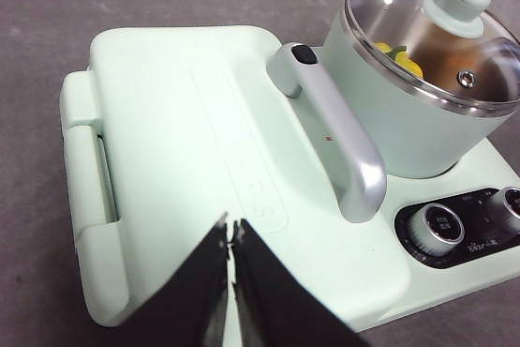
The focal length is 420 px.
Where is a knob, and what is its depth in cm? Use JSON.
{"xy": [436, 230], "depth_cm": 30.2}
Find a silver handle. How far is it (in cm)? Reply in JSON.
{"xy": [294, 69], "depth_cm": 30.5}
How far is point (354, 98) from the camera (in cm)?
32.4
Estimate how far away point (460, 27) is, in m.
0.31
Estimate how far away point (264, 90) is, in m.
0.33
